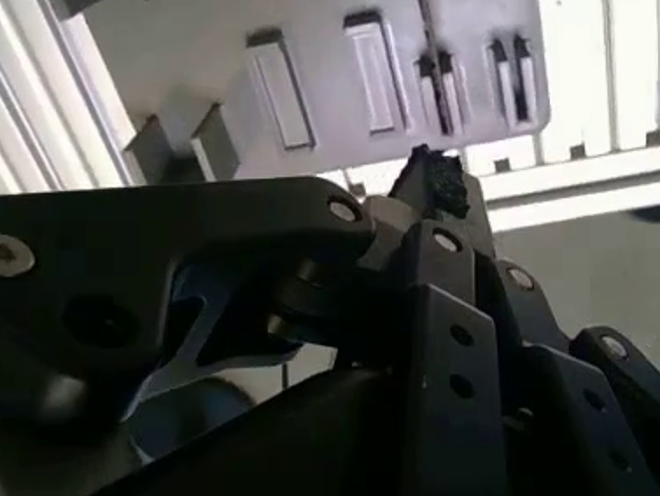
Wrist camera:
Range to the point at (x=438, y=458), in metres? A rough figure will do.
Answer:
About 0.07 m
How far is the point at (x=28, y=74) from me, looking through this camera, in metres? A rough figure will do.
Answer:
About 0.36 m
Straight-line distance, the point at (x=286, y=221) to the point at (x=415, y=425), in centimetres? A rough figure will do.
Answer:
About 4 cm
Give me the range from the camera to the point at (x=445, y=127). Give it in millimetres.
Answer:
About 328 mm
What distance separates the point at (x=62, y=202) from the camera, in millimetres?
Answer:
About 85 mm
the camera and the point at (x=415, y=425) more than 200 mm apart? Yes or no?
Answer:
No
